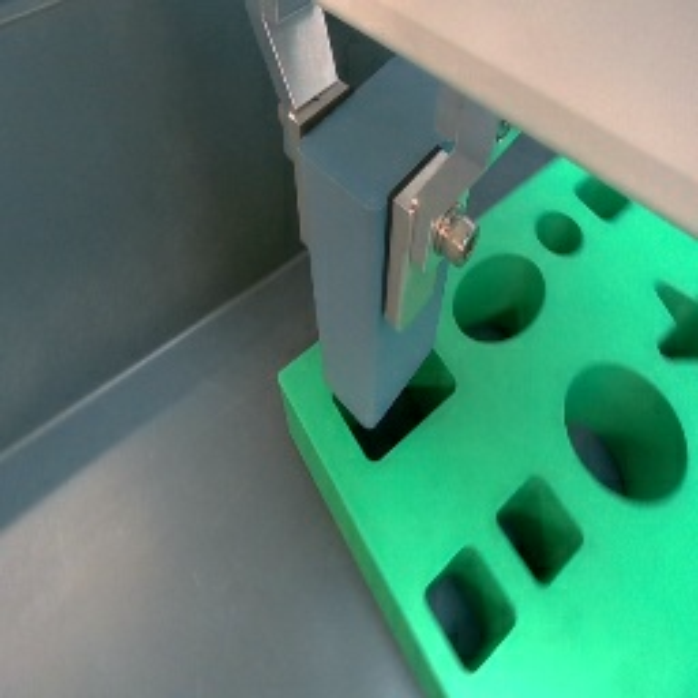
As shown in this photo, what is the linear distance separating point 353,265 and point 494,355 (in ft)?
0.359

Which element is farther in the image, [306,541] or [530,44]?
[306,541]

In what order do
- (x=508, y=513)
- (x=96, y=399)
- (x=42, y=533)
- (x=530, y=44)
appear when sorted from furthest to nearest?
(x=96, y=399) → (x=42, y=533) → (x=508, y=513) → (x=530, y=44)

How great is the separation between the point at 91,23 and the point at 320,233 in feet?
0.463

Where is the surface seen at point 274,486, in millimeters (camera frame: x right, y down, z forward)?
(-37, 57, 234)

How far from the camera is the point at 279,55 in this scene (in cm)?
11.5

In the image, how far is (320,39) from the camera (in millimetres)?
121

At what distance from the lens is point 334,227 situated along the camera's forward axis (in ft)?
0.407

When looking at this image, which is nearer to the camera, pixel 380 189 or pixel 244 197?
pixel 380 189

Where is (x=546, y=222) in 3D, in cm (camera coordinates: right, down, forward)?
(12.2, -5.7, 25.1)

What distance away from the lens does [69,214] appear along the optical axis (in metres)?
0.212

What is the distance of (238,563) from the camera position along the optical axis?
0.713 feet

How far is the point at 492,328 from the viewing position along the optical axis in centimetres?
27.0

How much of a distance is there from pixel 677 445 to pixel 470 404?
95 mm

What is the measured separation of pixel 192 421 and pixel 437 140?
0.192 metres

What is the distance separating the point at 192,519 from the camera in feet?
0.744

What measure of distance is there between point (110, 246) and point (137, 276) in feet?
0.066

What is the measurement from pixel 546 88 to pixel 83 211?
222 mm

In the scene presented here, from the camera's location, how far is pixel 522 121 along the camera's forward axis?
0.072 metres

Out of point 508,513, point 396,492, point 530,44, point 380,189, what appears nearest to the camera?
point 530,44

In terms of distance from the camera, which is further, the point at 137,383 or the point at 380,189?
the point at 137,383

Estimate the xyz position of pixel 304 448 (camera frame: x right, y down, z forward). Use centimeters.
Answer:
(-1.9, 3.8, 21.7)

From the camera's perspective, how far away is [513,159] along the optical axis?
0.341 meters
